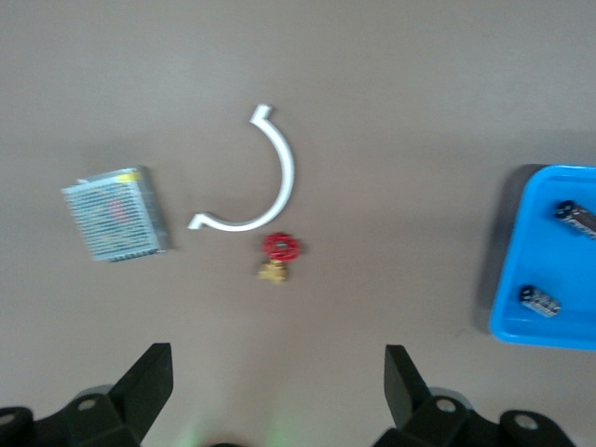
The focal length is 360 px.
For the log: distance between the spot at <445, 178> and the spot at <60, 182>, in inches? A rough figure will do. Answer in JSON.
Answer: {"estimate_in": 22}
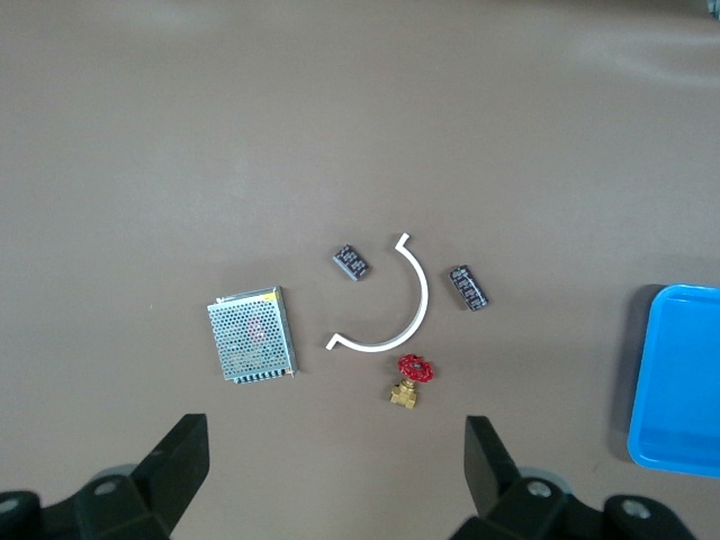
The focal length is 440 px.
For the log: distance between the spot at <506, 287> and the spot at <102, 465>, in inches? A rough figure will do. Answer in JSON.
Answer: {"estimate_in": 27}
